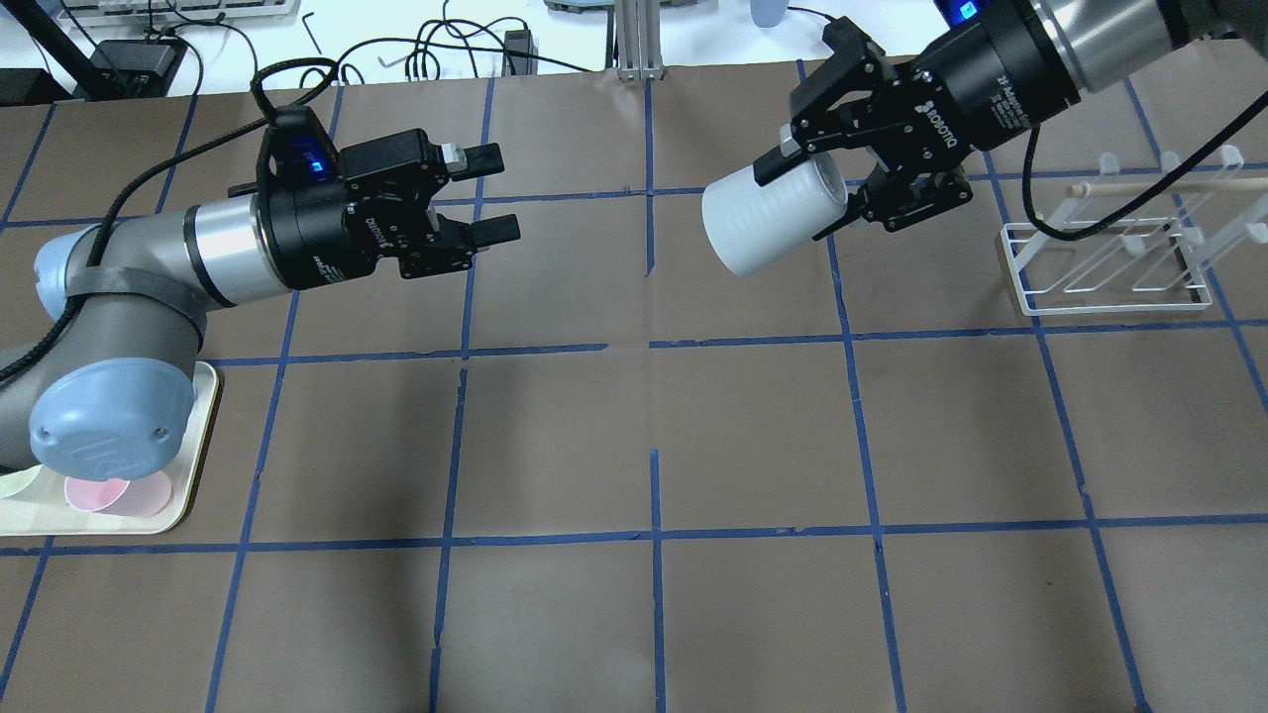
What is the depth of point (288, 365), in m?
0.900
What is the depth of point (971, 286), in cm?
89.5
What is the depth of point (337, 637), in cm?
75.8
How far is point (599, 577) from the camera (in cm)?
77.0
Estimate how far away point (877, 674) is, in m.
0.715
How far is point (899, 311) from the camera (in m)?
0.882
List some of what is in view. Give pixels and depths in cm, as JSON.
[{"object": "black power adapter", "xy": [521, 41], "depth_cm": 121.7}, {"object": "aluminium frame post", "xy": [638, 22], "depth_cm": 96.8}]
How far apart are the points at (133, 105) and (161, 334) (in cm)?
92.8
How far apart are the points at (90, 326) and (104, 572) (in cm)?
54.6
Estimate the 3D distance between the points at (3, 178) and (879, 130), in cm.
129.4
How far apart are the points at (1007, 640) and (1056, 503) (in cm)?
16.4
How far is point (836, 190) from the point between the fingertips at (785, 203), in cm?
3.6
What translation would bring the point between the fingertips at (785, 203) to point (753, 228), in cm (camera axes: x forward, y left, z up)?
-2.0, 2.6, -2.1
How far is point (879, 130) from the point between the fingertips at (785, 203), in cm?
8.8
